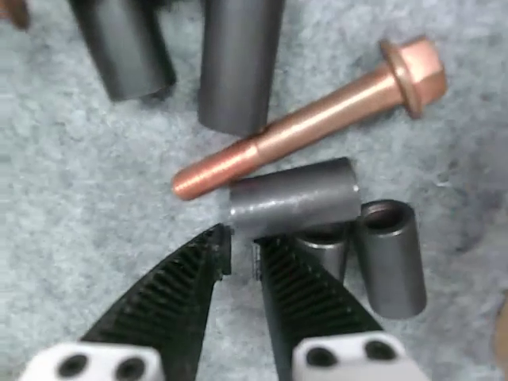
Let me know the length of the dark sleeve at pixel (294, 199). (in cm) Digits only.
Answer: 3
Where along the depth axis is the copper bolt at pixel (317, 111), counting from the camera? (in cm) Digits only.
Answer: 9
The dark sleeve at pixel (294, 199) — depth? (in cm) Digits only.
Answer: 10
